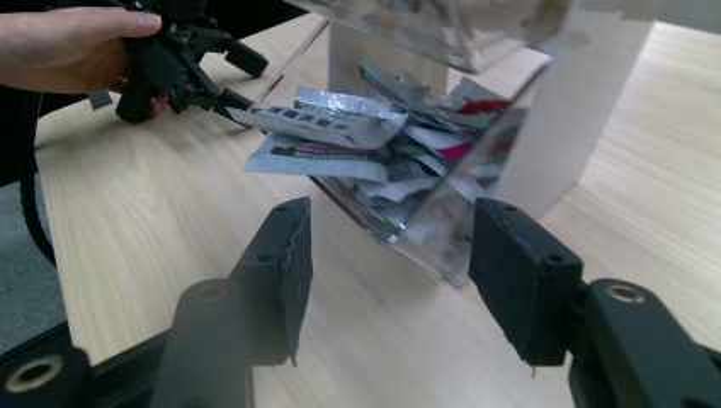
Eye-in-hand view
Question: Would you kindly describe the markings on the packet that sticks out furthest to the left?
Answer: It has a row of small dark marks printed on a pale, silvery surface.

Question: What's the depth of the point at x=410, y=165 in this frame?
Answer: Estimated at 0.206 meters.

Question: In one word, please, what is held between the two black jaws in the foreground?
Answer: Nothing

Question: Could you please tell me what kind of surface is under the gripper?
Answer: It is a light wood-grain tabletop.

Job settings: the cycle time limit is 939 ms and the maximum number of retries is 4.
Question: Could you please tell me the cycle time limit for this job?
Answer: The cycle time limit is 939 ms.

